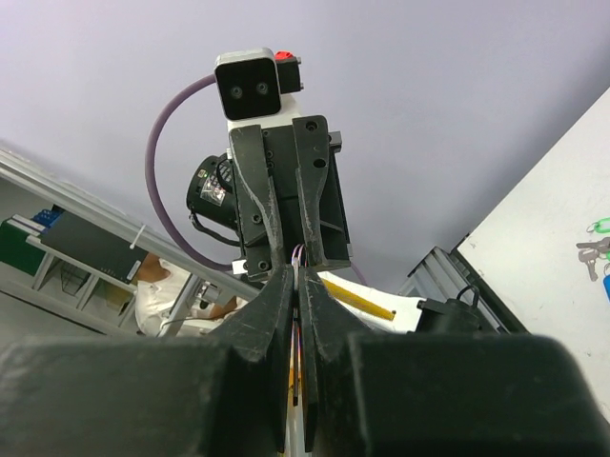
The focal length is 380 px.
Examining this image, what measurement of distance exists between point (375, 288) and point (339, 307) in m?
0.768

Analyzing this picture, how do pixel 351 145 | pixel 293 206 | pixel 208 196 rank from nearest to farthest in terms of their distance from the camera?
pixel 293 206 < pixel 208 196 < pixel 351 145

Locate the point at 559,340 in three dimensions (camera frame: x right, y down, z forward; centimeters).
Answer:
(34.1, 15.1, 49.4)

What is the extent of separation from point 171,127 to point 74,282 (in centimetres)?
262.1

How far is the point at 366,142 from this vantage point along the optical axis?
69.3 cm

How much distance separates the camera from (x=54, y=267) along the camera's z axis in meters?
2.691

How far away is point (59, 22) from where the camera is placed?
574 mm

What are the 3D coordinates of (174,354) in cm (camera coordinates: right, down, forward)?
(-1.1, 1.1, 3.3)

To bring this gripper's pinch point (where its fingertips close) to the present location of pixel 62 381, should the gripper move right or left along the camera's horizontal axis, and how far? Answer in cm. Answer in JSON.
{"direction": "left", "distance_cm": 1.7}

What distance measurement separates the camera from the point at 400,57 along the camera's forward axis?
63.3 centimetres

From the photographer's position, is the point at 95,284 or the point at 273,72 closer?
the point at 273,72

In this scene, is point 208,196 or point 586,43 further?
point 586,43

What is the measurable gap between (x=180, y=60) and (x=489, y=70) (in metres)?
0.529

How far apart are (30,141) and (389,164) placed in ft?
2.113

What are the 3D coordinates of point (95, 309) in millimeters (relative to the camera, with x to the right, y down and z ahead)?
(-1600, 640, 2873)

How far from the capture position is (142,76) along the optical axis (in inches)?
24.17

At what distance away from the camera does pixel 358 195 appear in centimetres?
74.0

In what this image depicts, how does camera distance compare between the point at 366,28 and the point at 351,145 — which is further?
the point at 351,145

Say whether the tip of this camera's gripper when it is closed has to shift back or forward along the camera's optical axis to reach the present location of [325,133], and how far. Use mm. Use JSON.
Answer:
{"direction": "forward", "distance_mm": 87}

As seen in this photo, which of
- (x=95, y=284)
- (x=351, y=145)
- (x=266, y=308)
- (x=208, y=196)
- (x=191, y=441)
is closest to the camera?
(x=191, y=441)

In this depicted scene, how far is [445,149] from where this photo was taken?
711 mm

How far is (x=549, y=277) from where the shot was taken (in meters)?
0.551

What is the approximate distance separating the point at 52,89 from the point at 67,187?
0.167 metres

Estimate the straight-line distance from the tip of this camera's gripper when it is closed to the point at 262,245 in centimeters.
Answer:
8.5

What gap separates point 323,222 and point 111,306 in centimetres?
310.4

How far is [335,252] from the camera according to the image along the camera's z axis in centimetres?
23.0

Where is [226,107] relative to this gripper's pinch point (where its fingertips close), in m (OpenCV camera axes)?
(-0.051, -0.104, 0.115)
